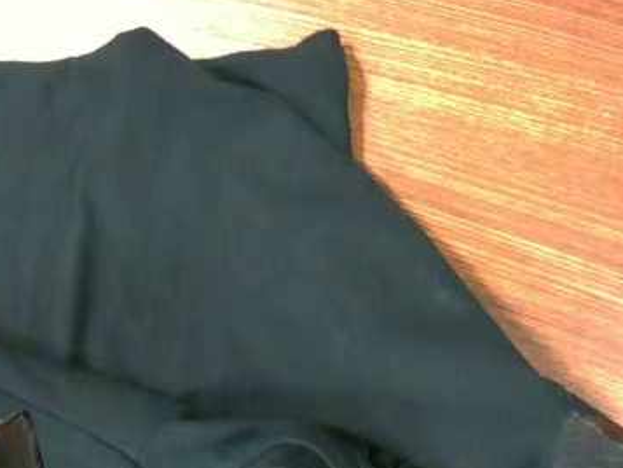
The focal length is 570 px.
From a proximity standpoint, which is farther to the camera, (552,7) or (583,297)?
(552,7)

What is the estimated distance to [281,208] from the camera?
32.1cm

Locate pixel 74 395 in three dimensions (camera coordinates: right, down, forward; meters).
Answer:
(-0.135, 0.092, 0.320)

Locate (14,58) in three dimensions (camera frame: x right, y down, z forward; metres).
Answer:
(-0.198, -0.117, 0.375)

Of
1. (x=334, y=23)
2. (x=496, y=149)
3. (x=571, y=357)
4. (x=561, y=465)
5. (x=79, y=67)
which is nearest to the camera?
(x=561, y=465)

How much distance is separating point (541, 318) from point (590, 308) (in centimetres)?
2.4

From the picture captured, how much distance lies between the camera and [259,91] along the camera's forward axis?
33.7 cm

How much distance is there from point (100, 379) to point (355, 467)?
0.17m

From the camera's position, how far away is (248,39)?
0.35 meters

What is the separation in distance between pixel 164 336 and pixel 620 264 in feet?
0.80

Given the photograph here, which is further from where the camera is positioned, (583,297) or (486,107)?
(486,107)

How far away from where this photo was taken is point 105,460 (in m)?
0.31

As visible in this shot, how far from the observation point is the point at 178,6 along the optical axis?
1.181 ft

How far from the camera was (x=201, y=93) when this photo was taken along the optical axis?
0.34 m

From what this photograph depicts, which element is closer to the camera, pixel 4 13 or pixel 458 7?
pixel 458 7

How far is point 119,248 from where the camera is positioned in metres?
0.33

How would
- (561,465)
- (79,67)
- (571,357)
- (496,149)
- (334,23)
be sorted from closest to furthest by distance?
(561,465) → (571,357) → (496,149) → (334,23) → (79,67)

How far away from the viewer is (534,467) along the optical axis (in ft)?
0.83

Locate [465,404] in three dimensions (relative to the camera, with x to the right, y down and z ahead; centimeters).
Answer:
(7.3, 8.1, 27.0)

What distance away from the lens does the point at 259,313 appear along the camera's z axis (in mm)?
312

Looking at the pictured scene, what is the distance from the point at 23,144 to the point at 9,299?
9.9cm

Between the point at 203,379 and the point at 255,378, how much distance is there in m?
0.03

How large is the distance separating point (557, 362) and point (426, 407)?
0.07 metres
